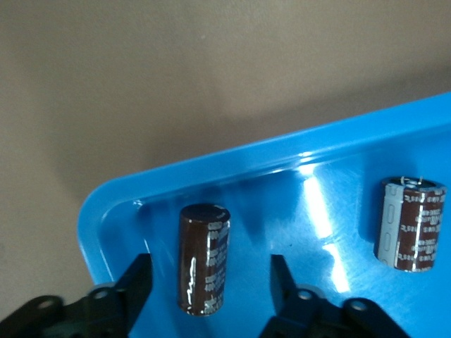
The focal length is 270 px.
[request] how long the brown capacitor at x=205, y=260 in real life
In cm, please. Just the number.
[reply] 6.6
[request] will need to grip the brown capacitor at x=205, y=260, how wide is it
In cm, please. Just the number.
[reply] 2.8
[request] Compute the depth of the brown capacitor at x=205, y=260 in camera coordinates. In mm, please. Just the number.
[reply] 154
